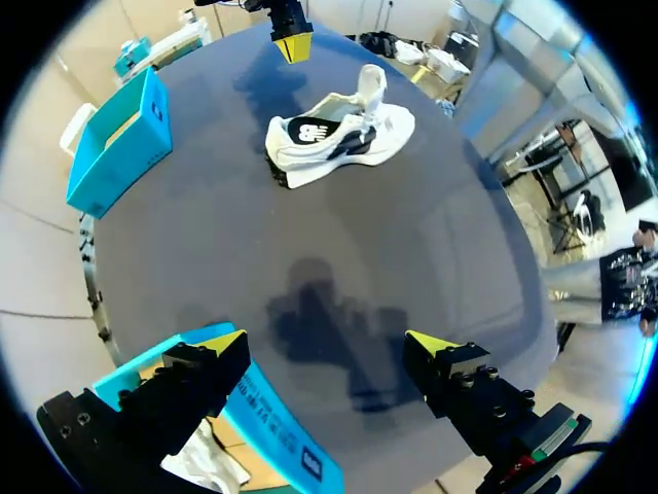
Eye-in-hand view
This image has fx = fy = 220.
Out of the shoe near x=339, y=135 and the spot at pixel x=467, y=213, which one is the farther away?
The spot at pixel x=467, y=213.
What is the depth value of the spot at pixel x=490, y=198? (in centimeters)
37.6 cm.
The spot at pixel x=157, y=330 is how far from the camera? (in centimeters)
30.1 cm.
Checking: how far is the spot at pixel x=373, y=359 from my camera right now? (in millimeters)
312 mm.
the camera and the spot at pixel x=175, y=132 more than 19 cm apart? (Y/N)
Y.
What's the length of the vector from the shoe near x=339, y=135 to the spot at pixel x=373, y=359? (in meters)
0.344 m.
